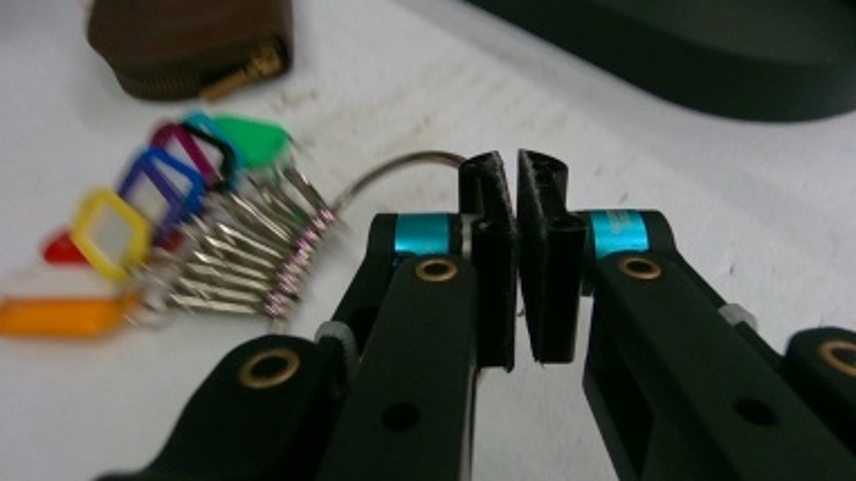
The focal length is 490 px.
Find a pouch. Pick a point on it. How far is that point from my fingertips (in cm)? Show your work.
Where the fingertips would meet: at (507, 248), depth ~ 11.2 cm
Pouch: at (189, 34), depth ~ 20.5 cm
Forward = object depth - fingertip depth = 20.5 - 11.2 = 9.3 cm
Right of the fingertips ~ -12.7 cm
Down from the fingertips ~ -8.5 cm
Total distance = sqrt(forward**2 + right**2 + down**2) = sqrt(9.3**2 + (-12.7)**2 + (-8.5)**2) = 17.9 cm
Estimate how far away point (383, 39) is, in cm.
24.0
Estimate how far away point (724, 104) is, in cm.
19.3
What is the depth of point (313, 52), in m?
0.236
